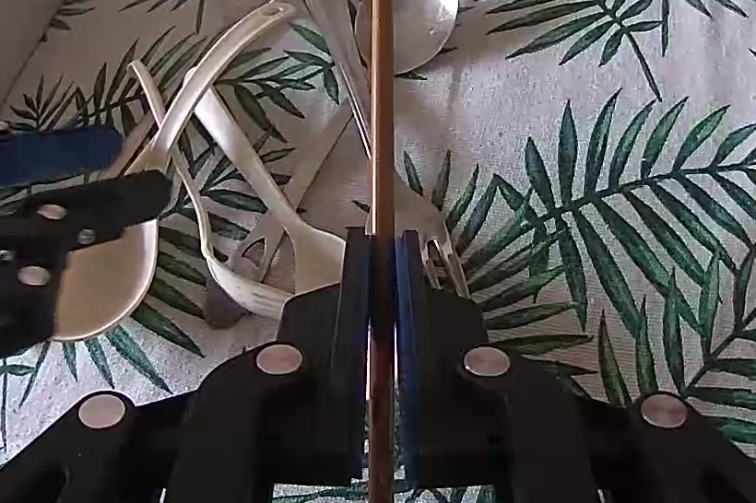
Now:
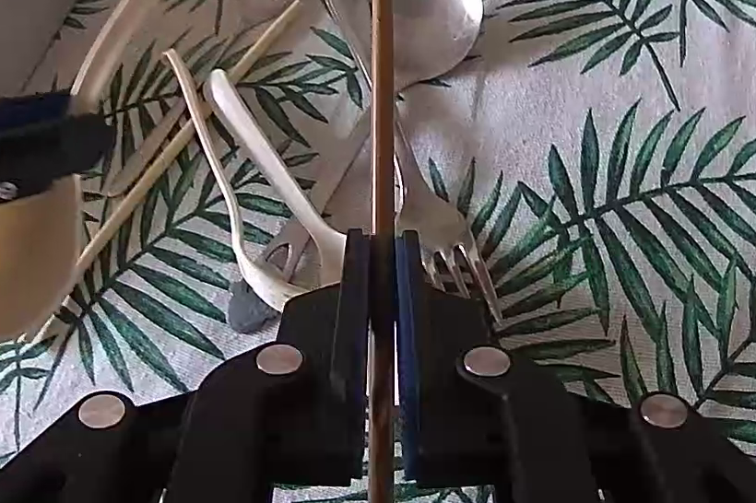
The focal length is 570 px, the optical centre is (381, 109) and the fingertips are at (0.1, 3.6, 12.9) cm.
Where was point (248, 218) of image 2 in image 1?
[223, 214]
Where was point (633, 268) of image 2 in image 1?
[612, 262]
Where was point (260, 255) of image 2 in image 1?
[236, 250]
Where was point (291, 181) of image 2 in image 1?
[268, 178]
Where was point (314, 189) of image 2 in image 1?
[290, 185]
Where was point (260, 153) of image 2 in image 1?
[237, 149]
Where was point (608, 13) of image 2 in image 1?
[589, 3]
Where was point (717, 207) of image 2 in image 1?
[700, 199]
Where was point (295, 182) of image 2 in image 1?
[271, 179]
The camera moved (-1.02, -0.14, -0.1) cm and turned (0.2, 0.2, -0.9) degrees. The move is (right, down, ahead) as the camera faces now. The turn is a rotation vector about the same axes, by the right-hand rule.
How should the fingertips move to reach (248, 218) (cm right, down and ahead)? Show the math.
Same point in image 1: (223, 214)
Lens distortion: small
Corrected for the turn = (223, 214) rotated by (-0.2, -0.2, 0.9) degrees = (219, 214)
Shift in x = 219 - 248 = -29 px
Pixels from centre = 219 - 381 = -162 px
Depth = (focal length * move right - pixels from centre * move ahead) / shift = (570 * (-1.02) - (-162) * (-0.1)) / (-29) = (-581.4 - 16.2) / (-29) = -597.6 / (-29) = 20.6 cm
Right of the camera ≈ -5.0 cm
Down from the camera ≈ 4.1 cm
Offset = (right, down, depth) - fingertips = (-5.0, 4.1, 20.6) - (0.1, 3.6, 12.9) = (-5.1, 0.5, 7.7) cm
Between the fingers? no
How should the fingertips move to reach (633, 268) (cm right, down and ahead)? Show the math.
Same point in image 1: (612, 262)
Lens distortion: too large to triangulate
Depth by eye ≈ 16.9 cm
Right of the camera ≈ 8.3 cm
Down from the camera ≈ 5.2 cm
Offset = (right, down, depth) - fingertips = (8.3, 5.2, 16.9) - (0.1, 3.6, 12.9) = (8.2, 1.6, 4.0) cm
Between the fingers? no
